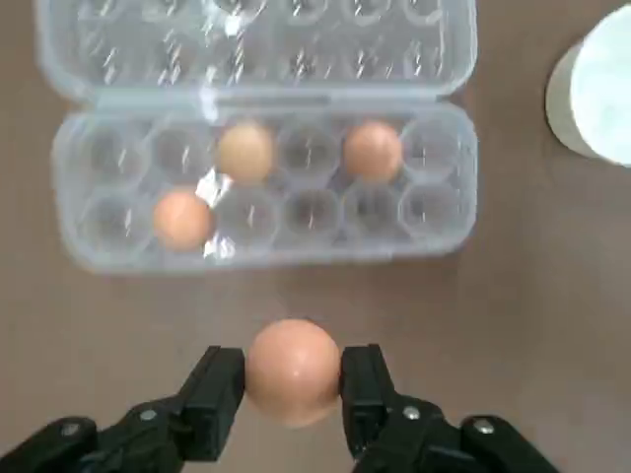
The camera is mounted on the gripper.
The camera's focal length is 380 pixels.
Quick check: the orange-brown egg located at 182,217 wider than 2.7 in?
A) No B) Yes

A

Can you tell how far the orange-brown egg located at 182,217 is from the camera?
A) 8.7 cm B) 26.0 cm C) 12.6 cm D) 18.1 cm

B

